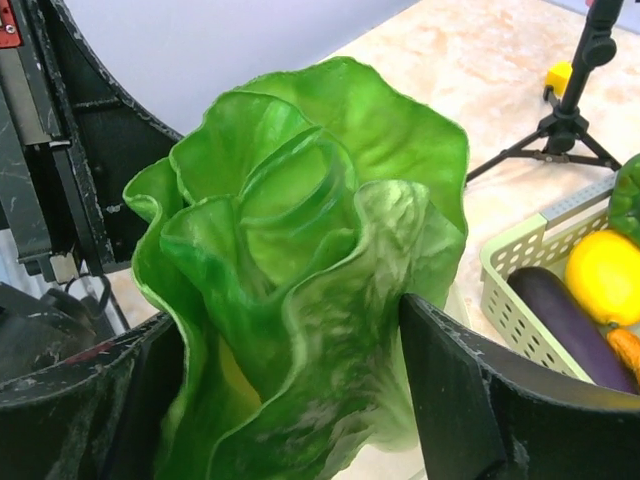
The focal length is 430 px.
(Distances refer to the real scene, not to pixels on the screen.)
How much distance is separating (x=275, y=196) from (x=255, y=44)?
1.880 feet

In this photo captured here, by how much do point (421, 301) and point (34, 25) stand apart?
14.9 centimetres

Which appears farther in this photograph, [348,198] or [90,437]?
[348,198]

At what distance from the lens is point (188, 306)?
11.1cm

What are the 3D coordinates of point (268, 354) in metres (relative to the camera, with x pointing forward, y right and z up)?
(0.108, -0.013, -0.029)

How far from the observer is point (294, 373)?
0.347 ft

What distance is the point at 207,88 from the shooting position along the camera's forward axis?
2.025 ft

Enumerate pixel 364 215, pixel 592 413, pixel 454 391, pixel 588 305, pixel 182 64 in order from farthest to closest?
pixel 182 64
pixel 588 305
pixel 364 215
pixel 454 391
pixel 592 413

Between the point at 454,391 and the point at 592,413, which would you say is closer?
the point at 592,413

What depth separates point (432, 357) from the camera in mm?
107

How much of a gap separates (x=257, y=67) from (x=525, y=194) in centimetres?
42.0

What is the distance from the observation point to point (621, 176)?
32.2 cm

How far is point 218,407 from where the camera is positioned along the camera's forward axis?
0.111m

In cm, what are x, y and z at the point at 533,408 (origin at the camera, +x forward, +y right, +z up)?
(6.1, 3.0, -2.4)

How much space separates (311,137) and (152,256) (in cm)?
5.6

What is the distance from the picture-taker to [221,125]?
0.138m

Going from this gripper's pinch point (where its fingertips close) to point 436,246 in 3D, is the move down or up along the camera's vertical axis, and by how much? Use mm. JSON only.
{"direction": "up", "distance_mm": 19}

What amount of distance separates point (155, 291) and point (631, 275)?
349 millimetres

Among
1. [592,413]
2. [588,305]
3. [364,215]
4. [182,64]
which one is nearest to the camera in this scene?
[592,413]

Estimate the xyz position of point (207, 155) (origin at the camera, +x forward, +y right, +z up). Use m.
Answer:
(0.134, -0.035, 0.026)

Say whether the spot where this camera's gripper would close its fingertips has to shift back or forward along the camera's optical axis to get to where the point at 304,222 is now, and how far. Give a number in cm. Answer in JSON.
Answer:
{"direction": "back", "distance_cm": 3.2}

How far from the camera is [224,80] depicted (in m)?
0.625

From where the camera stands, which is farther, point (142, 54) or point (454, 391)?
point (142, 54)

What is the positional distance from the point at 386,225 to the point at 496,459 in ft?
0.211

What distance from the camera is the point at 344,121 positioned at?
0.152m

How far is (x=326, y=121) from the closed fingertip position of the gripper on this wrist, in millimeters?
63

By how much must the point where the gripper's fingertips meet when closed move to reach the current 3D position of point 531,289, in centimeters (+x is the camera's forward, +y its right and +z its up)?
(19.5, 17.4, -1.8)
